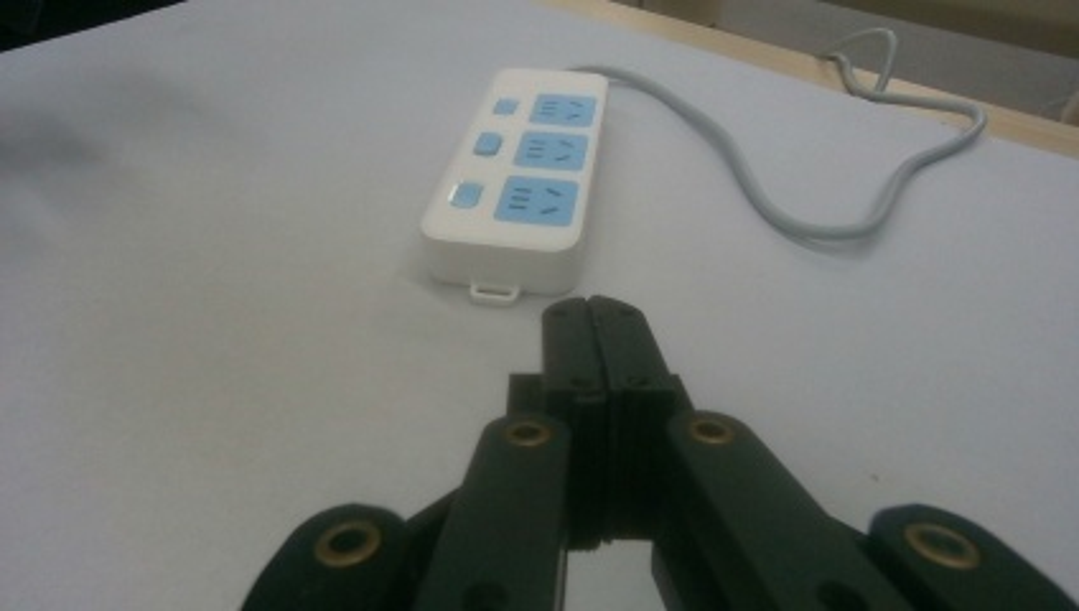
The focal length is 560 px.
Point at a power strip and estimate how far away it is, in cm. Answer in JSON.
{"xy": [507, 210], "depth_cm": 24.9}
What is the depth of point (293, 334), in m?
0.239
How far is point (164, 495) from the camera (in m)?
0.191
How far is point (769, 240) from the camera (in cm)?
27.9
